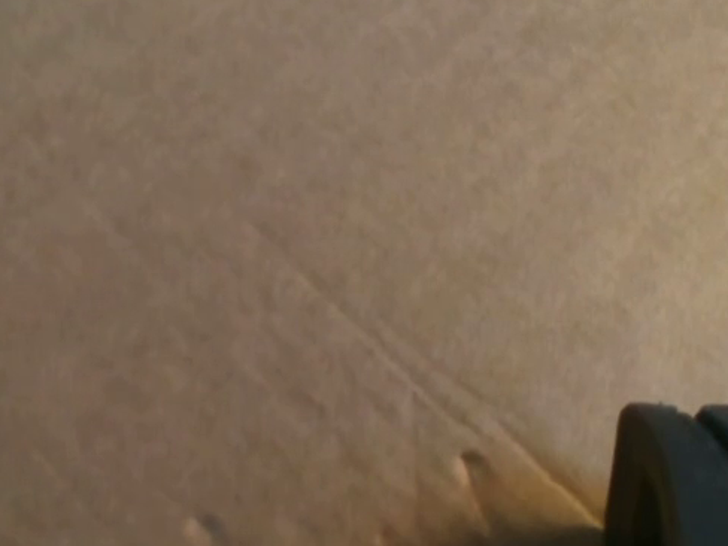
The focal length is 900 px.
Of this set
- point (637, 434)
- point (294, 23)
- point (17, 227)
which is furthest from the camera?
point (294, 23)

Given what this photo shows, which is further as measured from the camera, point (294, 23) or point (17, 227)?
point (294, 23)

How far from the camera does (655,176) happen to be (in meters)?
0.170

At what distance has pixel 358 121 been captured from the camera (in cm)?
16.4

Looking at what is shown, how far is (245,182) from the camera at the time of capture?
0.151 m

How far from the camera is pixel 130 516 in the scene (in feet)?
0.385

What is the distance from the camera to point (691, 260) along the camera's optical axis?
6.31 inches

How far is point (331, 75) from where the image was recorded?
0.555 feet

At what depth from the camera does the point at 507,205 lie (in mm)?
159

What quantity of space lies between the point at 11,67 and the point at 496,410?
0.328 feet

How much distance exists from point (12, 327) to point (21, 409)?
1.3 cm

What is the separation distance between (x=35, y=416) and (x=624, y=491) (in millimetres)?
78

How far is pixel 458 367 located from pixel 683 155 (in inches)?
2.69

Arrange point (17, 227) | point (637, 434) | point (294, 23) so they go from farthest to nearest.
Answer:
point (294, 23) → point (17, 227) → point (637, 434)

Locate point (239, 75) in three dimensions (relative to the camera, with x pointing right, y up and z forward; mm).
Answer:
(-23, 36, 165)

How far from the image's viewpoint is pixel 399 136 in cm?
16.4

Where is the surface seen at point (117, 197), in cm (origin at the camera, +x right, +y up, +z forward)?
(-4.0, 1.2, 14.5)

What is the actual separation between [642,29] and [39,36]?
12.0cm

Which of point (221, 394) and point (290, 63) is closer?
point (221, 394)

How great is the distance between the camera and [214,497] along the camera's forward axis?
0.397 feet

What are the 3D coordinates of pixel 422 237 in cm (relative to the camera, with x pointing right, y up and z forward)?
(1.0, 0.6, 15.2)

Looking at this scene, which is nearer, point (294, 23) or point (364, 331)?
point (364, 331)

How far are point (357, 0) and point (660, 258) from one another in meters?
0.077
